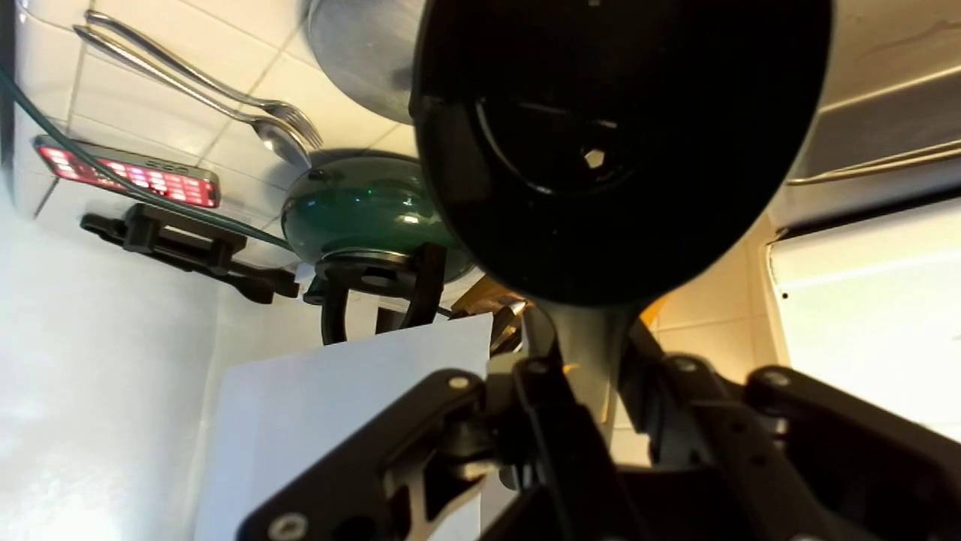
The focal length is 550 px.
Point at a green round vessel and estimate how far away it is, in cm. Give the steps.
Pixel: (358, 207)
Opposite edges: (375, 254), (387, 157)
Size in pixels = √((387 − 375)² + (254 − 157)²) = 98 px
Actual size ≈ 10.1 cm
Depth = focal length × actual size / size in pixels = 550 × 10.1 / 98 = 56.7 cm
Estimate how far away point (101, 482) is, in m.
0.811
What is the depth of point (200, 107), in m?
0.478
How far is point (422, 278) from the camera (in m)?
0.558
